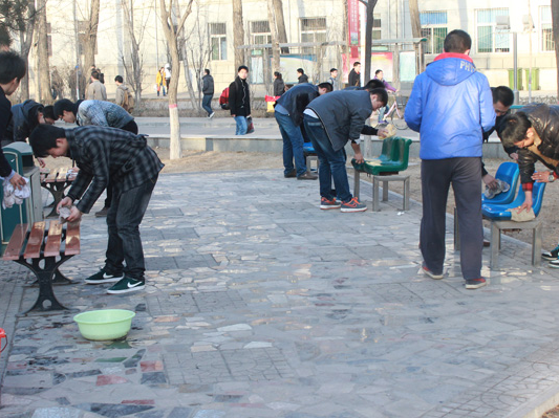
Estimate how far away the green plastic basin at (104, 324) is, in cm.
488.7
